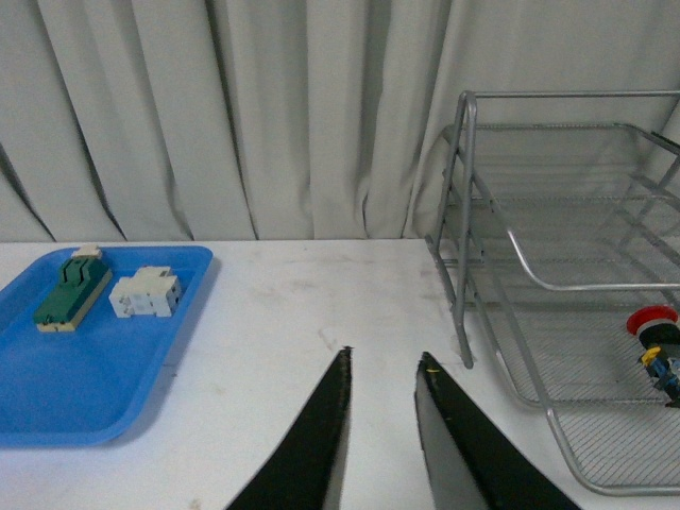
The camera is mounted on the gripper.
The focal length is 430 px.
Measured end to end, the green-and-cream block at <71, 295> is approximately 12.4 centimetres.
